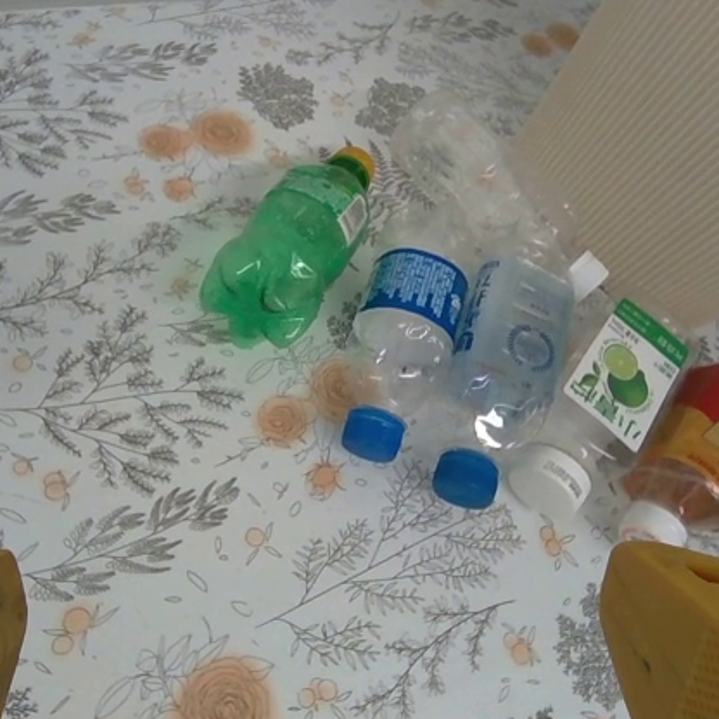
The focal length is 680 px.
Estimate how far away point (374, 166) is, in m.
0.450
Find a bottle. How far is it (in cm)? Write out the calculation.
Location: (268, 275)
Edges: (257, 212), (336, 276)
Apparent size = √((336 - 257)² + (276 - 212)²) = 102 px
True size ≈ 5.5 cm
Distance from the camera = focal length · true size / apparent size = 680 · 5.5 / 102 = 36.7 cm
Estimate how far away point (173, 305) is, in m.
0.389
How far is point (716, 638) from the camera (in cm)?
6.9
